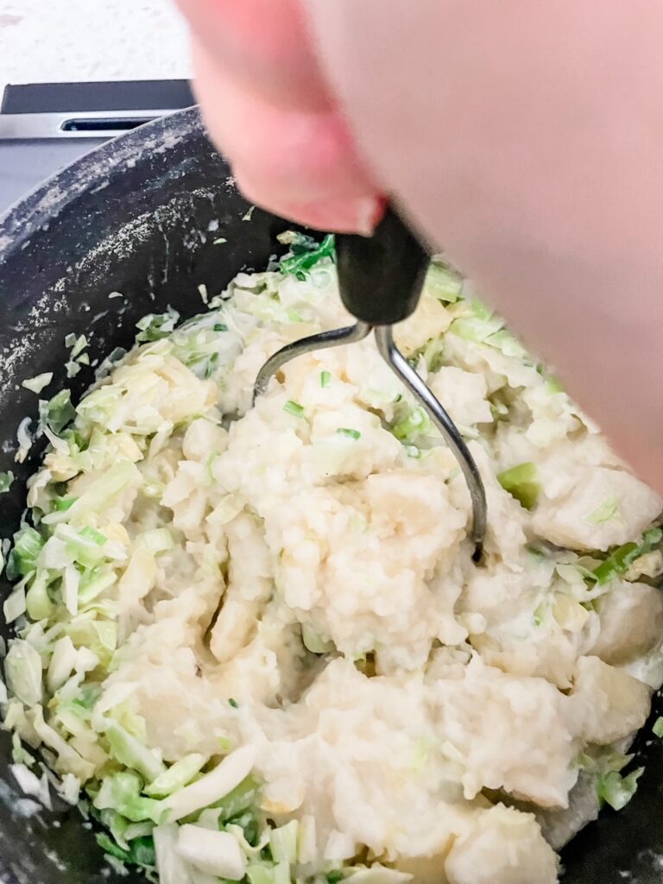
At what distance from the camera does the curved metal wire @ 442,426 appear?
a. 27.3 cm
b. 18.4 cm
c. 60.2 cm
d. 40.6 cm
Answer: d. 40.6 cm
